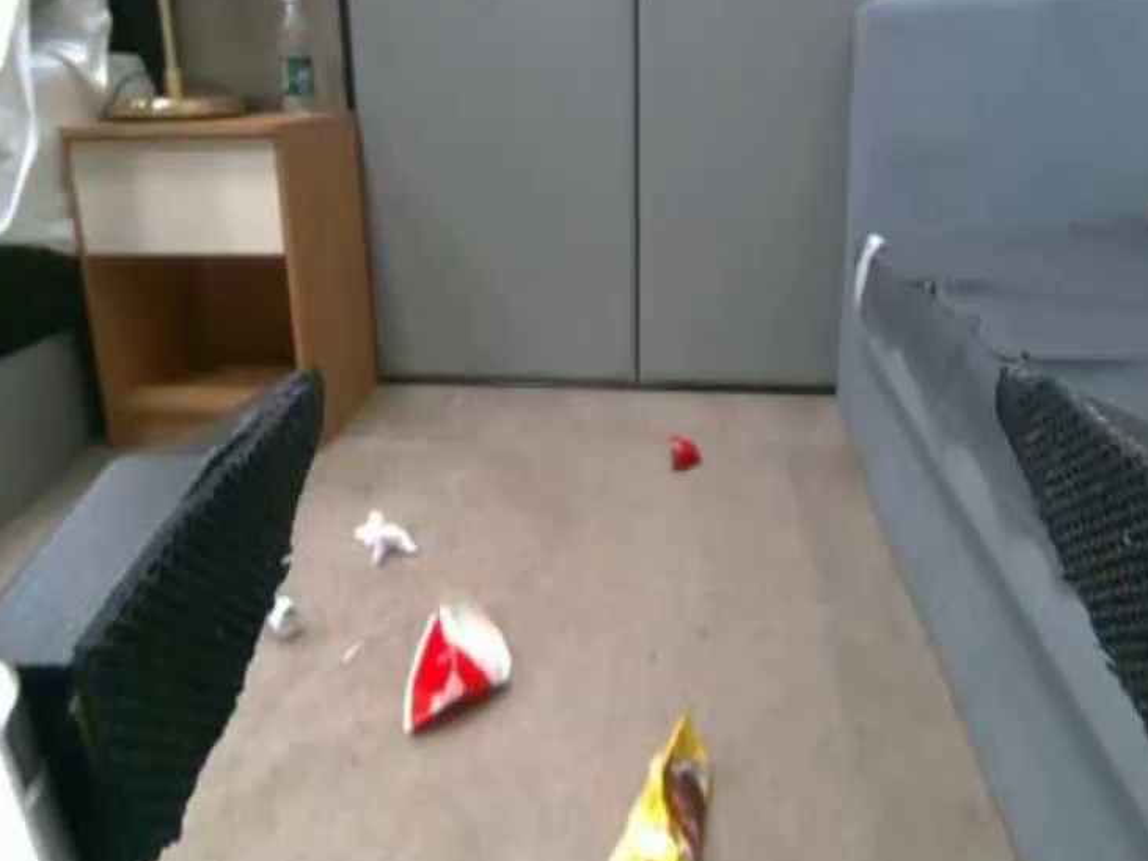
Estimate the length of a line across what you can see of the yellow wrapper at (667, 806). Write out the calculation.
Physical size: about 5.9 cm
Edges: (639, 794), (705, 823)
Size in the image = sqrt((705 - 639)^2 + (823 - 794)^2) = 72 px
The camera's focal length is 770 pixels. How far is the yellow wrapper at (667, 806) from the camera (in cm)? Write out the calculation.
Depth = focal length * physical size / size in the image = 770 * 5.9 / 72 = 63.1 cm
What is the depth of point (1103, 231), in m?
1.085
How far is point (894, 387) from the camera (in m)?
0.935
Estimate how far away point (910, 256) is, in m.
1.009
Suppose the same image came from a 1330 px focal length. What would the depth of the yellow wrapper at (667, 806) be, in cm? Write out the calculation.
Depth = focal length * physical size / size in the image = 1330 * 5.9 / 72 = 109.0 cm
